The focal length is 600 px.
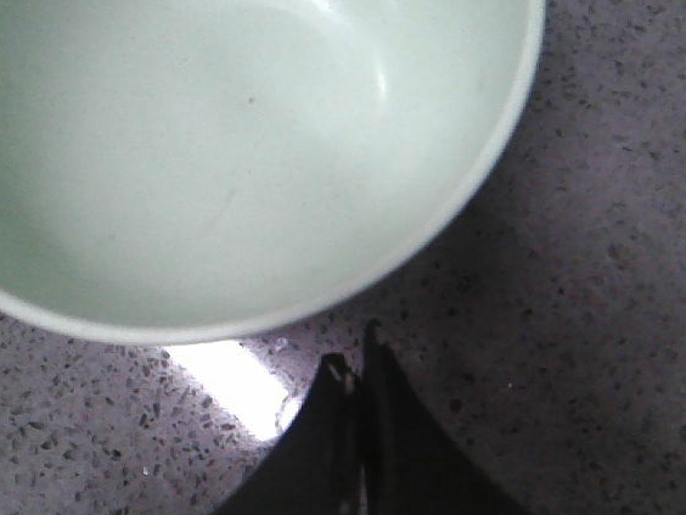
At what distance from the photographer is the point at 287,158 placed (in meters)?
0.157

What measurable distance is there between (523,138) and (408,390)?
0.305 feet

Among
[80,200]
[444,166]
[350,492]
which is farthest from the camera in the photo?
[80,200]

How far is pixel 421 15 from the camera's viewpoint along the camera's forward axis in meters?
0.141

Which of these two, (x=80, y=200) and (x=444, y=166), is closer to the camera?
(x=444, y=166)

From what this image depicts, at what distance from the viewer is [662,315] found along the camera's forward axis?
0.503 feet

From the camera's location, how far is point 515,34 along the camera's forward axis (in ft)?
0.347

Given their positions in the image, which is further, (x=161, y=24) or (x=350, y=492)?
(x=161, y=24)

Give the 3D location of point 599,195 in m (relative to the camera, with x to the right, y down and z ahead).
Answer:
(0.068, -0.017, 0.159)

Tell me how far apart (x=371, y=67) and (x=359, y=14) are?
1.5cm

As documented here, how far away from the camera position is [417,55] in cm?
14.5

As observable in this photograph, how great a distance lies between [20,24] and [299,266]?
0.088m

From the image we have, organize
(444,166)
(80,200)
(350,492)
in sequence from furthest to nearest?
(80,200)
(444,166)
(350,492)

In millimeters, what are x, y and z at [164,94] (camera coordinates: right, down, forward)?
(-48, -44, 160)

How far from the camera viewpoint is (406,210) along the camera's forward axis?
0.127 meters

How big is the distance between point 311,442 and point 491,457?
0.083 metres

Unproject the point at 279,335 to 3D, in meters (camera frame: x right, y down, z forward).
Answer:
(-0.017, 0.020, 0.156)

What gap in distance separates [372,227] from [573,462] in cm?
7.6

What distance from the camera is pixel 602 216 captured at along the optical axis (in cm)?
15.8

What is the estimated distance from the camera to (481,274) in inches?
6.17

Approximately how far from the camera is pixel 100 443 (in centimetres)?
15.5

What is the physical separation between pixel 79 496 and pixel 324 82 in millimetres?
122

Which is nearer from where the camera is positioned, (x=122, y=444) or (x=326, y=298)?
(x=326, y=298)
